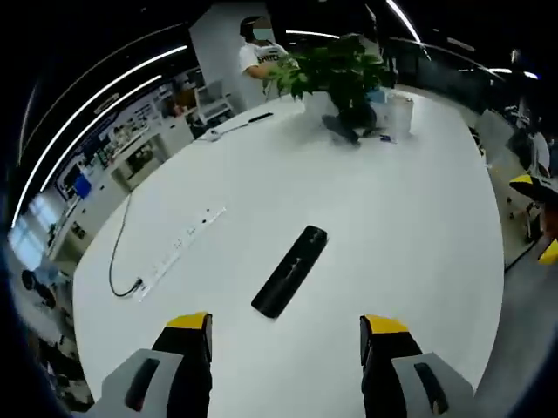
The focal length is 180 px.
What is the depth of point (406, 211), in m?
0.28
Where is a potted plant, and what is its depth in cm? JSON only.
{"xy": [336, 74], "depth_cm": 36.1}
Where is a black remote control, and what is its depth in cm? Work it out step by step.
Location: (289, 270)
Endpoints: (280, 263), (303, 280)
Span in the image = √((303 − 280)² + (280 − 263)²) = 29 px
Physical span ≈ 4.0 cm
Distance = focal length × physical span ÷ span in the image = 180 × 4.0 ÷ 29 = 24.8 cm
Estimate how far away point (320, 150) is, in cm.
45.1
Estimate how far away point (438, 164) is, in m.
0.34
